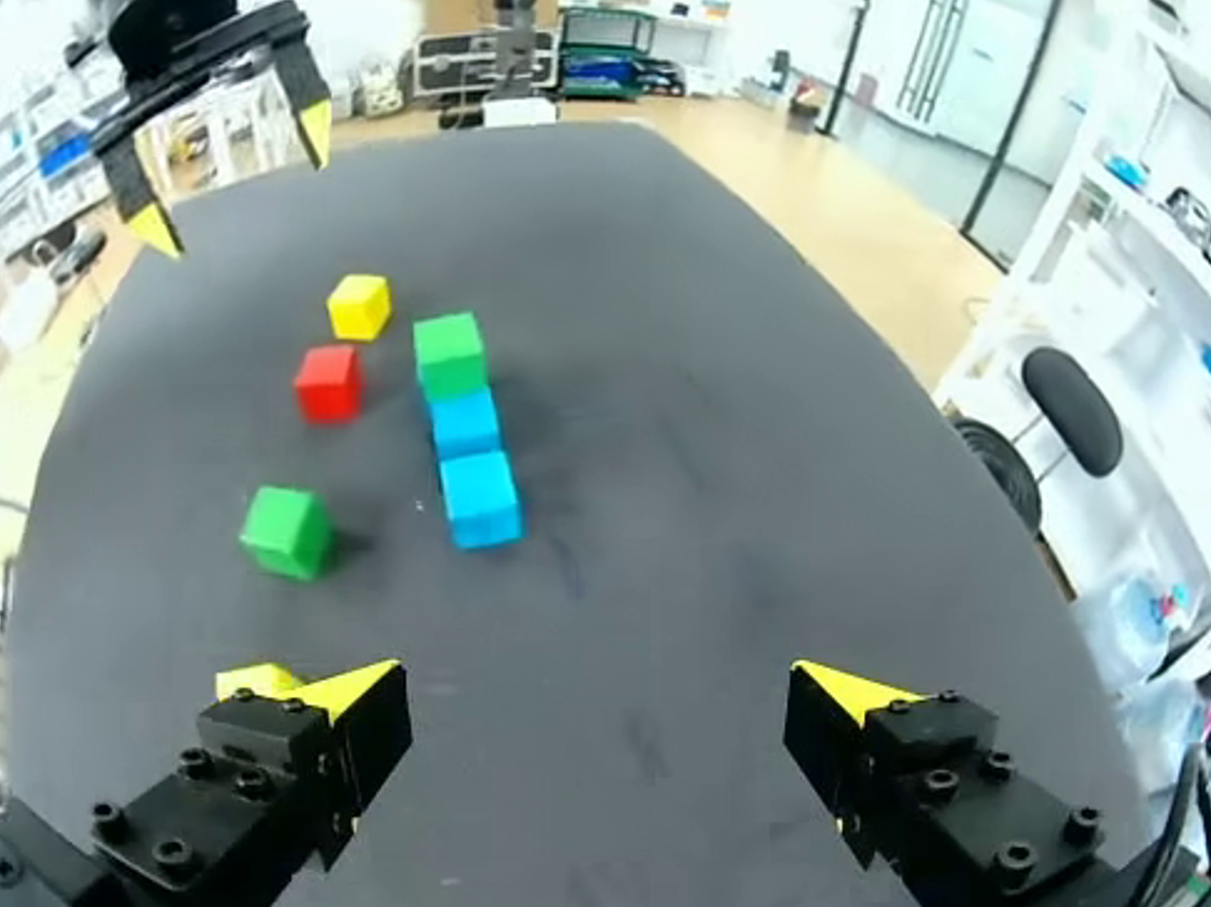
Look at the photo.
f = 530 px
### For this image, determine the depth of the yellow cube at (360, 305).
around 287 mm

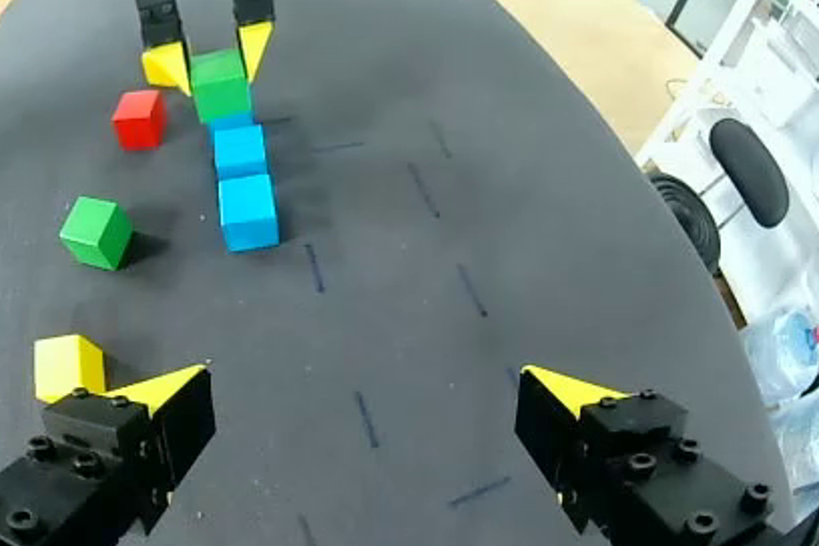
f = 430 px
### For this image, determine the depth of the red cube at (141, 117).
around 247 mm

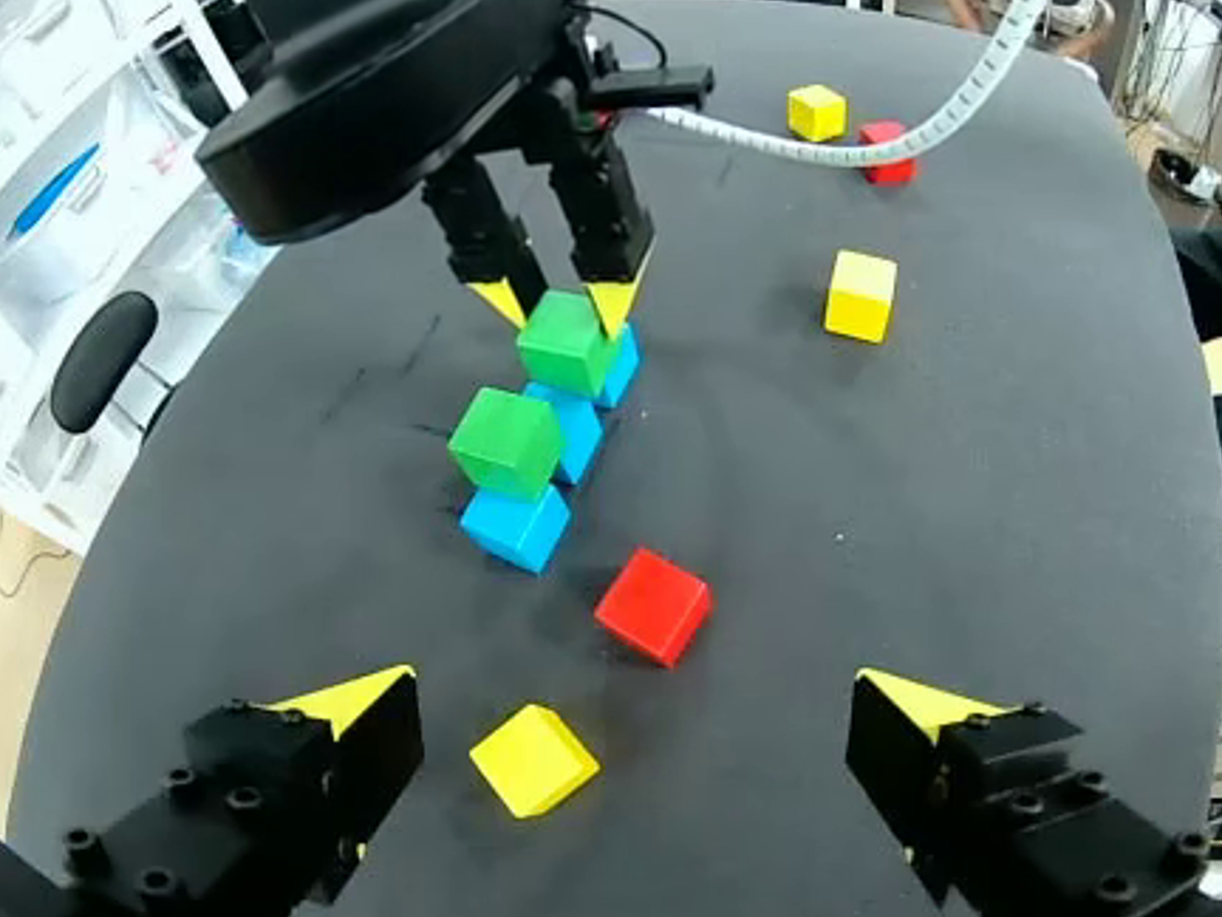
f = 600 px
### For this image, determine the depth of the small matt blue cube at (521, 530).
around 226 mm

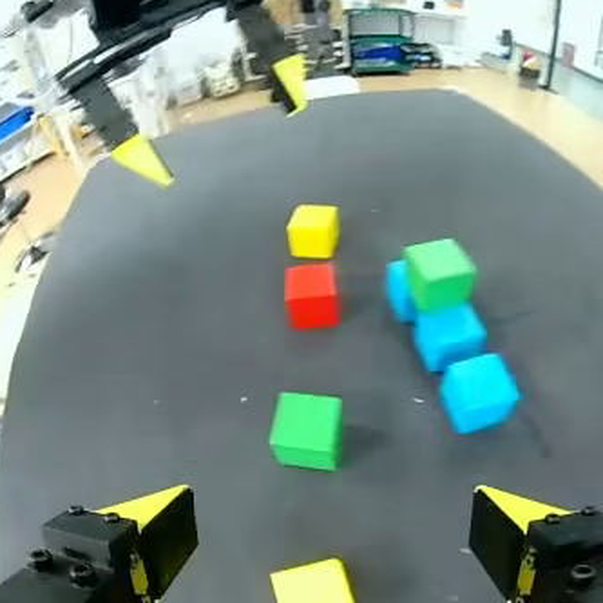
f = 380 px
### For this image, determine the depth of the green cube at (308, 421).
around 184 mm

